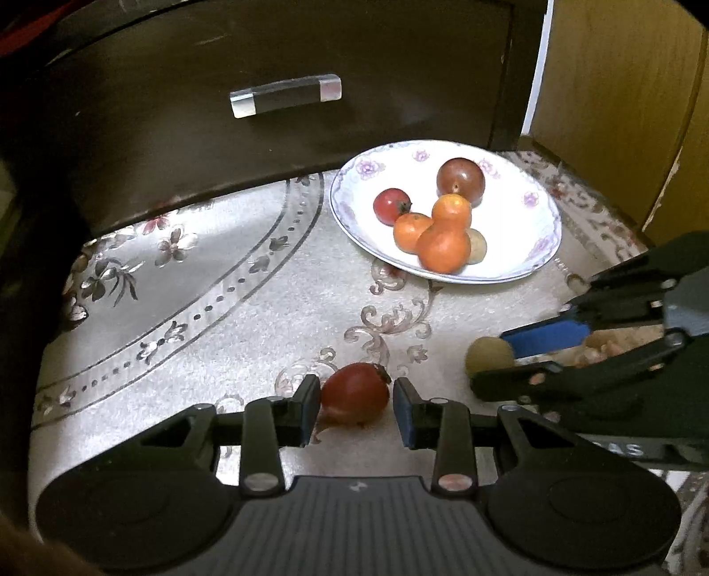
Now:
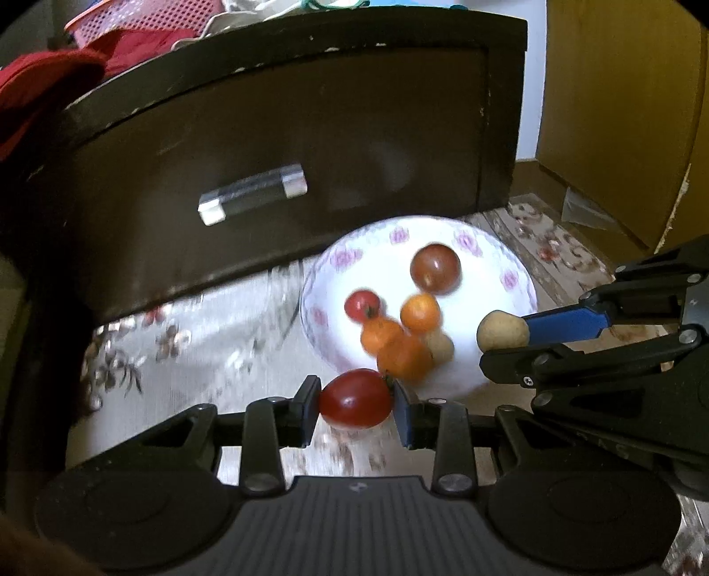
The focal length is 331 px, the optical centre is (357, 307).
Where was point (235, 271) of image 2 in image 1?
[250, 179]
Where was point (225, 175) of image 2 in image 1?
[259, 76]
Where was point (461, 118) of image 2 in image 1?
[484, 60]
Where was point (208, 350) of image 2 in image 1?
[219, 250]
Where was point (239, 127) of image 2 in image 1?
[283, 31]
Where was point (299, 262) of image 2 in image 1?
[319, 175]
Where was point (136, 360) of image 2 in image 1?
[132, 266]
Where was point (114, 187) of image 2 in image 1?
[142, 76]
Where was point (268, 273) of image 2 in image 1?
[286, 183]
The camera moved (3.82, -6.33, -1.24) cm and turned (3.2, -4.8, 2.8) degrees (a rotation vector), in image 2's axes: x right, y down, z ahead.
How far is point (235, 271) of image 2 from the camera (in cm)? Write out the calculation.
Same point in image 1: (250, 179)
Lens distortion: too large to triangulate
Depth by eye ~ 30.8 cm
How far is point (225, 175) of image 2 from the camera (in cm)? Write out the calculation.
Same point in image 1: (259, 76)
Lens distortion: too large to triangulate
Depth by eye ~ 23.6 cm
